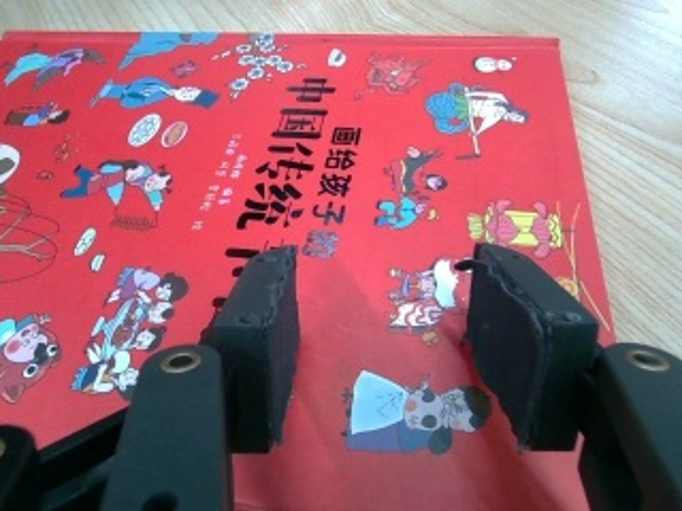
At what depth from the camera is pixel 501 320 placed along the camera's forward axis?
78mm

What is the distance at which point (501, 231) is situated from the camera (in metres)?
0.13

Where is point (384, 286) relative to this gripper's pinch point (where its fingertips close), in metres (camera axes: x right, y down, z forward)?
(0.001, 0.001, 0.007)

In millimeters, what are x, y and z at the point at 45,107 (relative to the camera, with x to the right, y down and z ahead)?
(-113, -57, 178)

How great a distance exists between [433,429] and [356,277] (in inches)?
1.64

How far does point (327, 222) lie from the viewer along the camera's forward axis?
0.435ft

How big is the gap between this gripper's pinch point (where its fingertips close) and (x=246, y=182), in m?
0.06

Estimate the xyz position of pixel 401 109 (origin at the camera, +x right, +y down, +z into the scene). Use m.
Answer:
(0.021, -0.050, 0.160)

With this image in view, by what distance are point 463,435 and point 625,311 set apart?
0.06 meters

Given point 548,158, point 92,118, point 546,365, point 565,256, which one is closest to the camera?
point 546,365

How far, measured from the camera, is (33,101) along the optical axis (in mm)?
181

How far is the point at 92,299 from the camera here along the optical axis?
0.12 m

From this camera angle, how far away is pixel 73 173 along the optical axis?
0.15m

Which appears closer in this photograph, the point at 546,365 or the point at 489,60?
the point at 546,365

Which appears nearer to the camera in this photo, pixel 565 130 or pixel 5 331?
pixel 5 331

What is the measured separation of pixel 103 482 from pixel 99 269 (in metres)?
0.08

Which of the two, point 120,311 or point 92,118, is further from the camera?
point 92,118

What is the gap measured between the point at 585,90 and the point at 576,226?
82 millimetres

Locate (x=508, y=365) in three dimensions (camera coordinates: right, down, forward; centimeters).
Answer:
(2.8, 1.8, 7.6)

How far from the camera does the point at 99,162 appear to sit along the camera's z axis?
0.513 ft

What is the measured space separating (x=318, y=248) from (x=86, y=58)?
5.85 inches

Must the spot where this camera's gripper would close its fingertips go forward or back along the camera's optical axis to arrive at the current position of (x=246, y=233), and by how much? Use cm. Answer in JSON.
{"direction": "forward", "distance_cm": 2.1}

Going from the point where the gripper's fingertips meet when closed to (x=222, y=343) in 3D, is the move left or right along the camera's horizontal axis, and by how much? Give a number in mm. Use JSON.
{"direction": "left", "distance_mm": 28}

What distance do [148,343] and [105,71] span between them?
0.13m

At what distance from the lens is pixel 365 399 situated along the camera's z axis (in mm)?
103

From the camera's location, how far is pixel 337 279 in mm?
121

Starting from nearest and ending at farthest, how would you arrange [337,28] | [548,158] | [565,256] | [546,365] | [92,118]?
[546,365], [565,256], [548,158], [92,118], [337,28]
